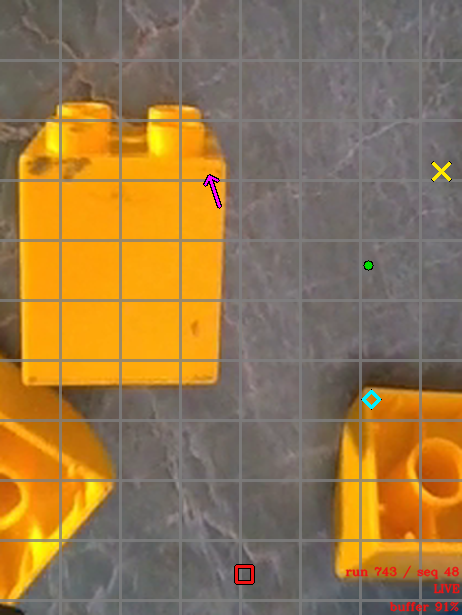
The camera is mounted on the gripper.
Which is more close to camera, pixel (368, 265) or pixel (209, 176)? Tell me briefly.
Pixel (209, 176) is the nearer one.
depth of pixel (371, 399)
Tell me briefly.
That's 0.177 metres.
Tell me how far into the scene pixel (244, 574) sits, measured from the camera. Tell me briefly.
0.201 metres from the camera.
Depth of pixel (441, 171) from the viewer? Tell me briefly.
Its depth is about 0.170 metres.
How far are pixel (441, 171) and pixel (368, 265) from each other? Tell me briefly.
About 0.024 metres.
